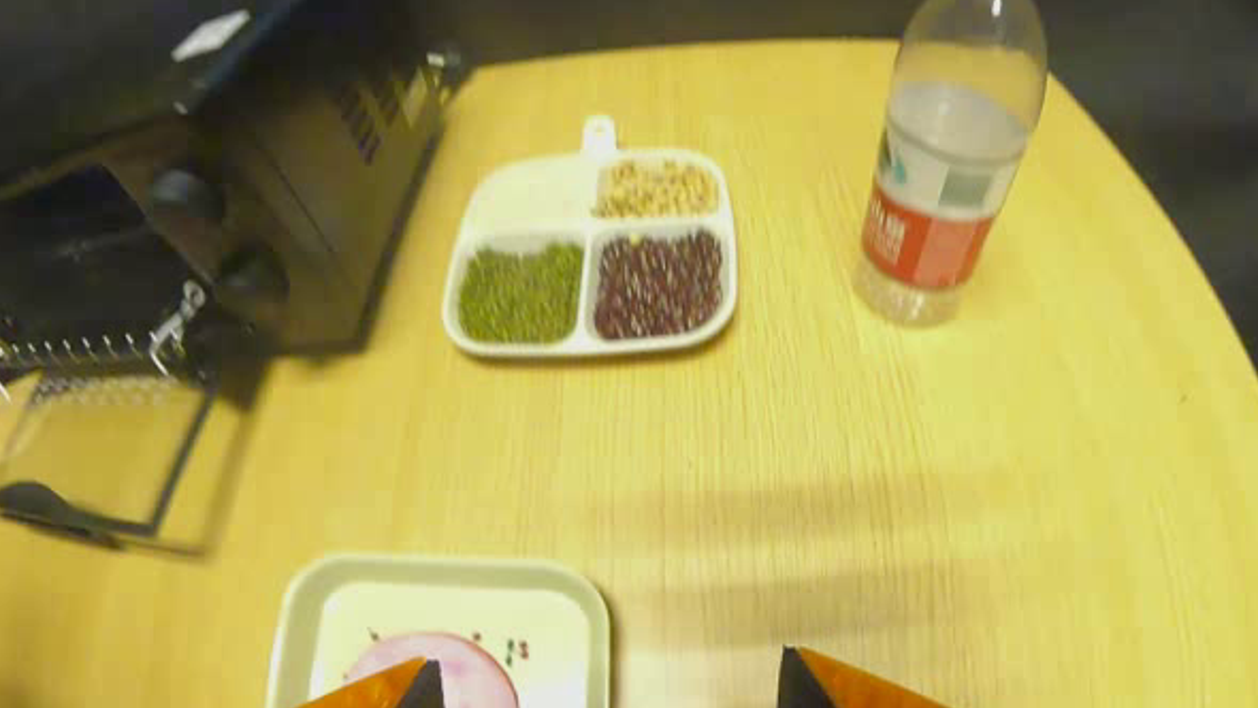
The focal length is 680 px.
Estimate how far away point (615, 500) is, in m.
0.286
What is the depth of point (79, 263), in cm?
40.9
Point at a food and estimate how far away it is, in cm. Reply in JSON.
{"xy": [657, 271], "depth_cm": 33.8}
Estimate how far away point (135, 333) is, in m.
0.333
